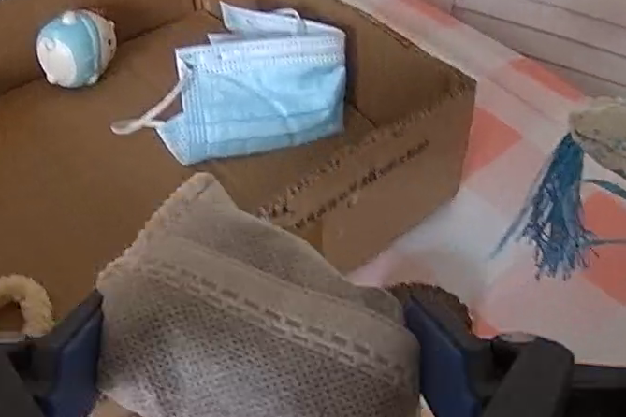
If the true camera distance of the blue face mask were mistakenly recorded as the distance of the grey fabric pouch, would the recorded value for the grey fabric pouch be too high or too low?
Options: too low | too high
too high
If a robot cleared objects in order of distance from the camera, farthest first, would the grey fabric pouch be cleared before the blue face mask?
Options: yes | no
no
